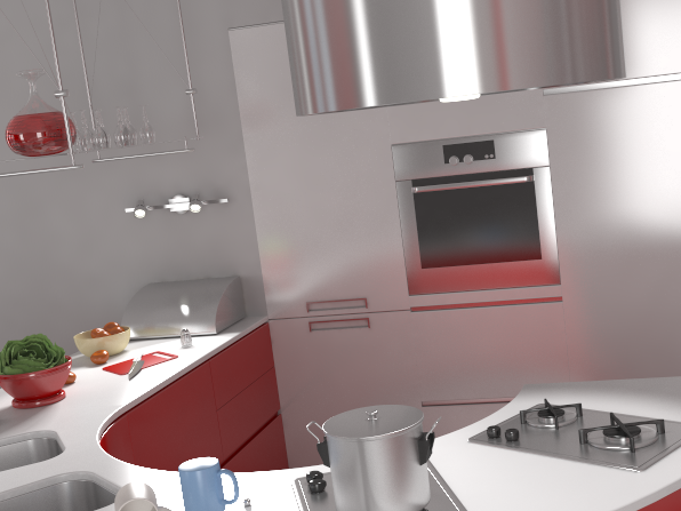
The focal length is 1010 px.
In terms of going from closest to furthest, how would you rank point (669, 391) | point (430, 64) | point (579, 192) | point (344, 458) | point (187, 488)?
1. point (430, 64)
2. point (344, 458)
3. point (187, 488)
4. point (669, 391)
5. point (579, 192)

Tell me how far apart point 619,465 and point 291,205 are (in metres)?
2.28

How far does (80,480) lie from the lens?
2469mm

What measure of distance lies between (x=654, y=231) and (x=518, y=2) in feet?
7.33

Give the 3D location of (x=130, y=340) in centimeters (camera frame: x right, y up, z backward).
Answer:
(-82, -33, -403)

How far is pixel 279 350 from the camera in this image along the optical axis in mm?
4186

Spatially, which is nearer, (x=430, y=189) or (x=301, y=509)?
(x=301, y=509)

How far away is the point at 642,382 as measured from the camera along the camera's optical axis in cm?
256

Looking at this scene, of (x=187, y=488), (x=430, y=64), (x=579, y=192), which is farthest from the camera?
(x=579, y=192)

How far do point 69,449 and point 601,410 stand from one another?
1.35 metres

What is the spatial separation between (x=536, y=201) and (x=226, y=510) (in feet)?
6.88

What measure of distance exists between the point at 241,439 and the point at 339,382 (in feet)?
1.68

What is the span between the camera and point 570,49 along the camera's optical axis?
1.70 m

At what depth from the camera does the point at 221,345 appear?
372cm

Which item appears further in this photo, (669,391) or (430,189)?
(430,189)

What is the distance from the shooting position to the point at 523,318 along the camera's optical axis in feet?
12.7

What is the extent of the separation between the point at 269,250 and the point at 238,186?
0.28m

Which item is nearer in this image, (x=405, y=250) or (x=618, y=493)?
(x=618, y=493)

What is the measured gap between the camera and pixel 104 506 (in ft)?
7.90

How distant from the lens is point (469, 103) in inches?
150

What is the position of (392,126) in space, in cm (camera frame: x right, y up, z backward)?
(20, 50, -390)

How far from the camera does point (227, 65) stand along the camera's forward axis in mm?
4049

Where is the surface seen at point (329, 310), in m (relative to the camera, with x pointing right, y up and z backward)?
(-0.04, -0.22, -4.10)
